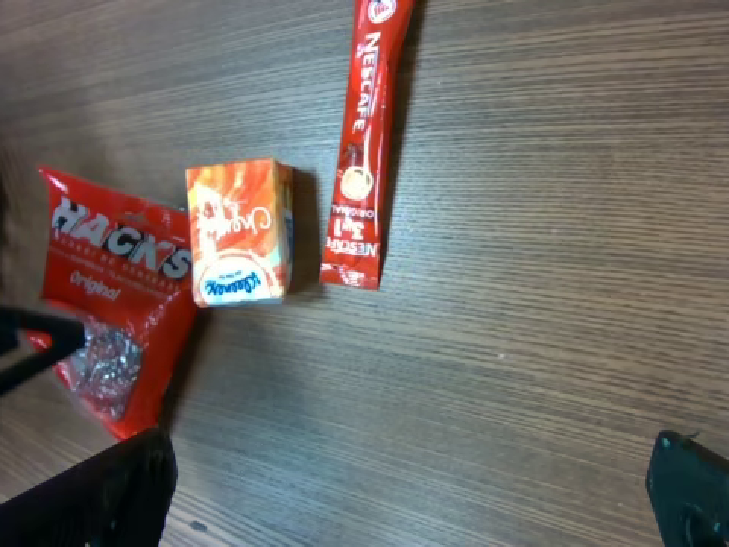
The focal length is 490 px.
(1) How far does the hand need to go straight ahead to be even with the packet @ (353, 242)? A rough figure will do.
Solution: 162 mm
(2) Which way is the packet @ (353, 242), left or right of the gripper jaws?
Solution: Left
